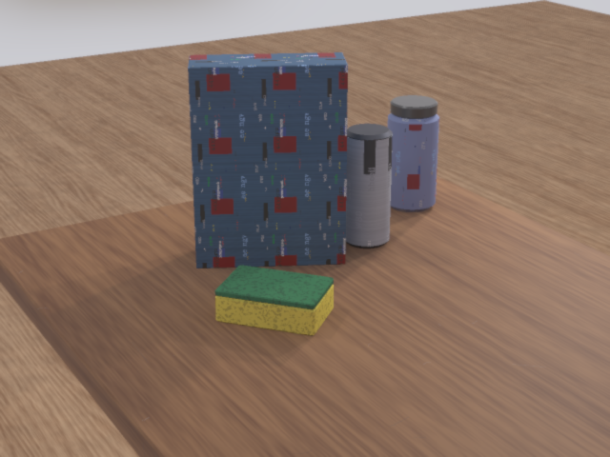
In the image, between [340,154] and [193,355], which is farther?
[340,154]

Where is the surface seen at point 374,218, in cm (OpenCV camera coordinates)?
(7.7, -1.1, 121.8)

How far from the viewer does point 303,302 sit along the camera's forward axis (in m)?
1.028

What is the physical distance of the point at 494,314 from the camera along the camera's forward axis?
1.080 metres

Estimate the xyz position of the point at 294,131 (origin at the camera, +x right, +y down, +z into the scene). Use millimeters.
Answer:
(-10, -100, 1134)

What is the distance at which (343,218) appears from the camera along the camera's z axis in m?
1.174

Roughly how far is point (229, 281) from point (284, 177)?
14.2 cm

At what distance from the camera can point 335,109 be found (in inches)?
44.42

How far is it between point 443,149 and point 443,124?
1.162 feet

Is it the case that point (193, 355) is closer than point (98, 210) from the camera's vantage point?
Yes

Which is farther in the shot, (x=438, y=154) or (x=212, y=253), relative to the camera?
(x=438, y=154)

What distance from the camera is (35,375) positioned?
2614 mm

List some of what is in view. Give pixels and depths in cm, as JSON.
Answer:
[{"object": "can", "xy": [368, 185], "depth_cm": 120.2}, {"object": "sponge", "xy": [274, 300], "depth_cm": 103.5}]

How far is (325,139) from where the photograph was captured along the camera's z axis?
1139 millimetres

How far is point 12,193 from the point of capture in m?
3.793

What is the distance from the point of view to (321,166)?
1.150 metres

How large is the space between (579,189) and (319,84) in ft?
9.391

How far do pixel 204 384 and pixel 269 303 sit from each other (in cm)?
11.9
